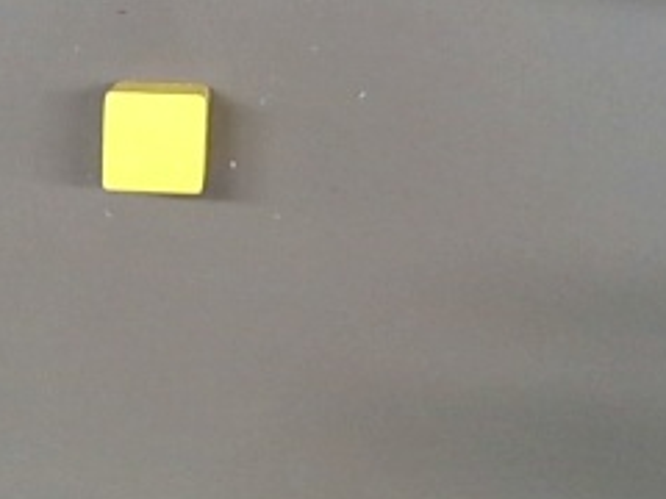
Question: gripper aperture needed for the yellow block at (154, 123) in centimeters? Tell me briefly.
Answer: Somewhere near 5.0 centimetres.

